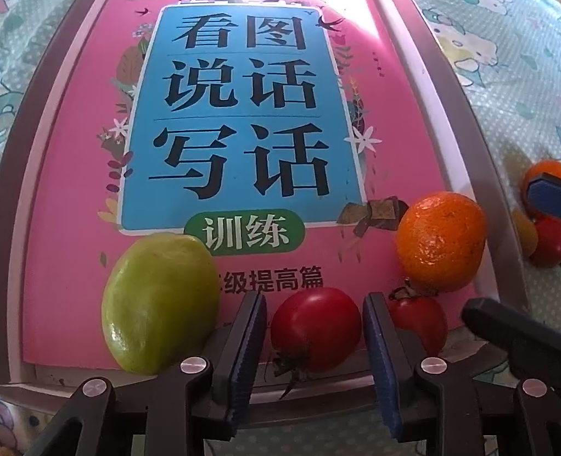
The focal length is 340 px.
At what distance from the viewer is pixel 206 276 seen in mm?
106

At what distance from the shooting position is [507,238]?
0.421 feet

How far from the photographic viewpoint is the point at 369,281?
13.9 centimetres

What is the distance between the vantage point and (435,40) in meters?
0.168

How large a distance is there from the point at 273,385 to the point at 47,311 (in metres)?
0.099

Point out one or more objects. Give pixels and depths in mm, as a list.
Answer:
- tomato [315, 327]: 102 mm
- book [236, 144]: 155 mm

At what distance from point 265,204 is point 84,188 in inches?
3.37

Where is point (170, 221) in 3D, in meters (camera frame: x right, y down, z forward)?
(-0.047, -0.002, 0.138)

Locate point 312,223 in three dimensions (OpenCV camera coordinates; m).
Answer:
(0.014, -0.002, 0.146)

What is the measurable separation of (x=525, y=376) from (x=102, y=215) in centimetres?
17.1

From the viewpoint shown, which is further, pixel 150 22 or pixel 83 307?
pixel 150 22

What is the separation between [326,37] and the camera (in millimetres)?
193

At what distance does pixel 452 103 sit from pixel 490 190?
0.056m

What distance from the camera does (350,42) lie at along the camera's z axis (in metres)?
0.194

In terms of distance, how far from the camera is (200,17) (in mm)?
187

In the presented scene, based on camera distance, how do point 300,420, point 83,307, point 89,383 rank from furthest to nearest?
point 83,307, point 300,420, point 89,383

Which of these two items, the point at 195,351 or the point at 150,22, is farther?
the point at 150,22

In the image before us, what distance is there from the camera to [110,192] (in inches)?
5.46
